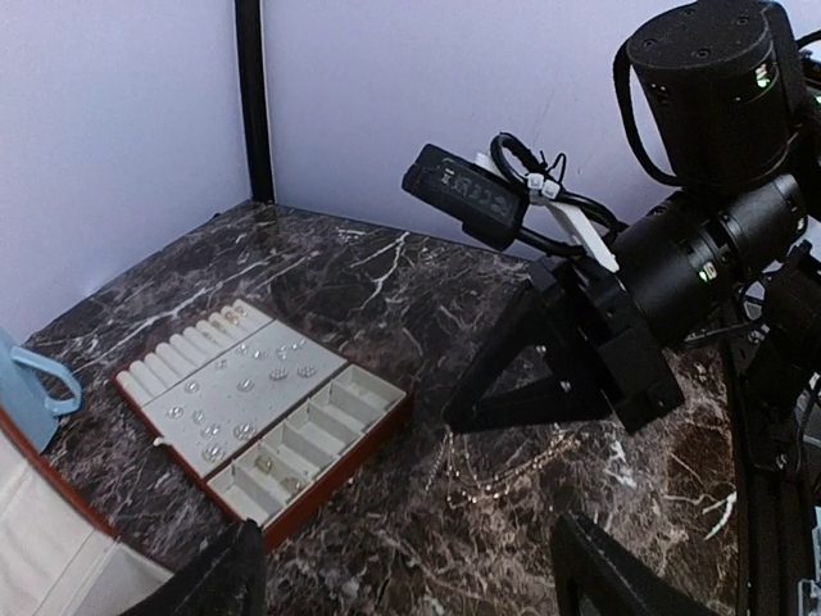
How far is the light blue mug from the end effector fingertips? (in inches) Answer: 13.8 inches
